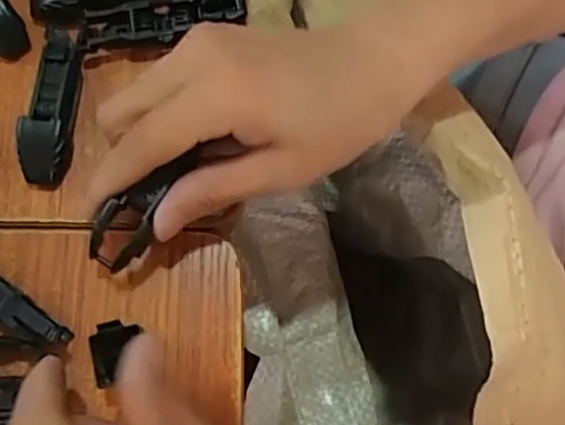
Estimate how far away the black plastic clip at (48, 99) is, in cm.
25.9
